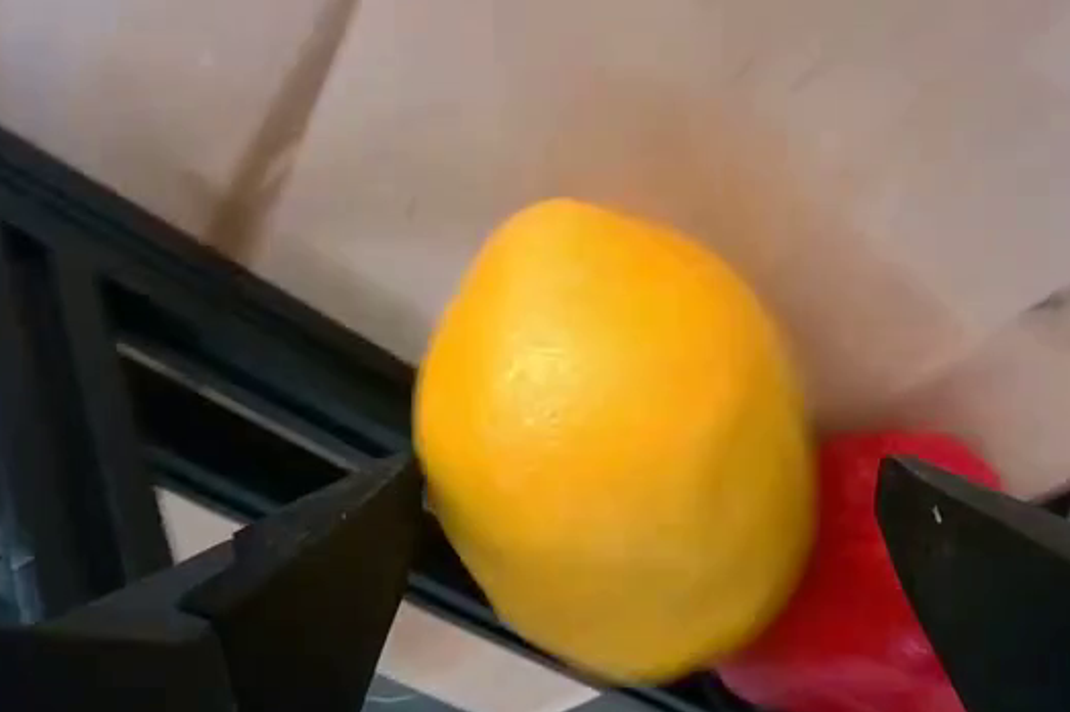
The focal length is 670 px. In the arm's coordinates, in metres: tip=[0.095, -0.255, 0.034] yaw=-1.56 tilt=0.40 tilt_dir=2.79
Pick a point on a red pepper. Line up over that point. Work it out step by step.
Red pepper: at (860, 602)
Spot straight below the gripper: (656, 489)
Gap right in the picture: about 0.041 m
Gap up in the picture: about -0.030 m
Picture right, in the arm's axes = (cos(yaw), sin(yaw)) = (cos(-1.56), sin(-1.56)) = (0.011, -1.000)
Picture up, in the arm's axes = (-sin(yaw), cos(yaw)) = (1.000, 0.011)
Move = gap right * picture right + gap up * picture up = 0.041 * (0.011, -1.000) + (-0.030) * (1.000, 0.011) = (-0.030, -0.041) m
New position = tip + move = (0.095, -0.255) + (-0.030, -0.041) = (0.065, -0.296) m
Length of the move = sqrt((-0.030)^2 + (-0.041)^2) = 0.051 m
Lined up before the move (within 0.02 m)? 0.051 >= 0.02, so no
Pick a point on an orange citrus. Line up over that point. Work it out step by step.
Orange citrus: at (612, 442)
Spot straight below the gripper: (656, 489)
Gap right in the picture: about -0.007 m
Gap up in the picture: about 0.014 m
Picture right, in the arm's axes = (cos(yaw), sin(yaw)) = (cos(-1.56), sin(-1.56)) = (0.011, -1.000)
Picture up, in the arm's axes = (-sin(yaw), cos(yaw)) = (1.000, 0.011)
Move = gap right * picture right + gap up * picture up = -0.007 * (0.011, -1.000) + 0.014 * (1.000, 0.011) = (0.014, 0.007) m
New position = tip + move = (0.095, -0.255) + (0.014, 0.007) = (0.109, -0.248) m
Length of the move = sqrt(0.014^2 + 0.007^2) = 0.016 m
Lined up before the move (within 0.02 m)? 0.016 < 0.02, so yes
